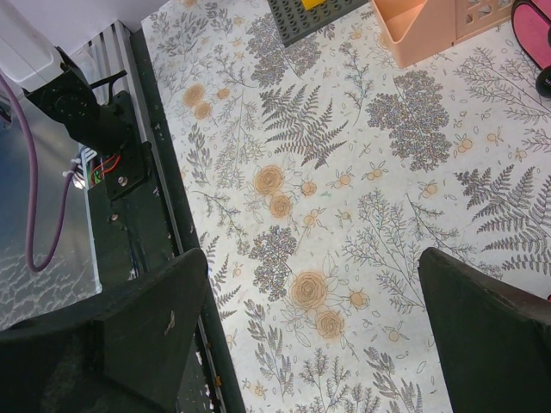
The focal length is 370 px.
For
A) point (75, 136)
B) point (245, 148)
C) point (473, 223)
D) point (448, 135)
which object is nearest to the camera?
point (473, 223)

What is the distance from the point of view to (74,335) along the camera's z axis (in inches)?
2.86

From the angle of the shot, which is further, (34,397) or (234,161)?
(234,161)

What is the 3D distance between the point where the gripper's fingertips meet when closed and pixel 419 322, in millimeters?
230

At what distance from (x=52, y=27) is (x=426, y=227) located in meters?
0.78

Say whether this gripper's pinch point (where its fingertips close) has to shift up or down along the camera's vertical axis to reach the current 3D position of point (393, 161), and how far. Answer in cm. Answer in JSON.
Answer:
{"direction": "up", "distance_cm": 6.9}

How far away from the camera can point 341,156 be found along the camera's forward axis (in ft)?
1.40

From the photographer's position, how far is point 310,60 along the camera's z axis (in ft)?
1.65

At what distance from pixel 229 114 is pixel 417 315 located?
1.185 ft

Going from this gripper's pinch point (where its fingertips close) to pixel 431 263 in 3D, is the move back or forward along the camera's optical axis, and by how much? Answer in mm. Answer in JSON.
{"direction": "back", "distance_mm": 20}

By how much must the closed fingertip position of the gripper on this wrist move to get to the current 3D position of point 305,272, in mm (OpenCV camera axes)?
(17, 50, 248)

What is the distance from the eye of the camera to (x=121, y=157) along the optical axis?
0.59 m

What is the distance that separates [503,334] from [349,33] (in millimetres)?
487

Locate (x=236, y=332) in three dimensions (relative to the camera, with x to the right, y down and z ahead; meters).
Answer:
(-0.041, 0.137, 0.408)

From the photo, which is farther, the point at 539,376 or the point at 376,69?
the point at 376,69

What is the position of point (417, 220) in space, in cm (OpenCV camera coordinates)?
(14.3, 1.4, 36.1)

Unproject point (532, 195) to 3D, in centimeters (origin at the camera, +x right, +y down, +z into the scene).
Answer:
(23.7, -1.0, 31.9)

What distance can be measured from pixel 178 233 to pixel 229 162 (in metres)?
0.11

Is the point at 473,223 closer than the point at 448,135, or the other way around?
the point at 473,223

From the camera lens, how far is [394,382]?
32.0cm

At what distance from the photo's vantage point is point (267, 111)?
0.50 metres

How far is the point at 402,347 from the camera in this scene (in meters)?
0.33

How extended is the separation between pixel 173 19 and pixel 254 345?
58.0 cm

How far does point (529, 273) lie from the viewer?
0.30 m

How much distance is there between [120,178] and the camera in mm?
563

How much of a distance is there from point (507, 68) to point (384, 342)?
313 mm

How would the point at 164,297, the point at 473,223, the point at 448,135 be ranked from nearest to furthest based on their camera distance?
the point at 164,297
the point at 473,223
the point at 448,135
